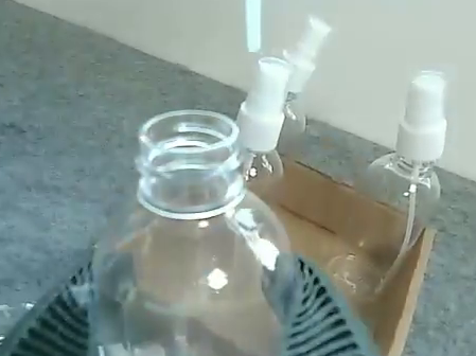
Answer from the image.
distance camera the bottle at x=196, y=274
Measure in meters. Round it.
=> Roughly 0.10 meters from the viewpoint.
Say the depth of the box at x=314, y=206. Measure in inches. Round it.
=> Looks like 13 inches.
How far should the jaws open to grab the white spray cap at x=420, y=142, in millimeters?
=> 18 millimeters
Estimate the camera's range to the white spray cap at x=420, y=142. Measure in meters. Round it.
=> 0.24 meters, roughly.
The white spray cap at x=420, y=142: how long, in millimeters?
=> Probably 44 millimeters.
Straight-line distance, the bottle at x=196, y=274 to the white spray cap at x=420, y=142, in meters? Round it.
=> Best guess: 0.18 meters.
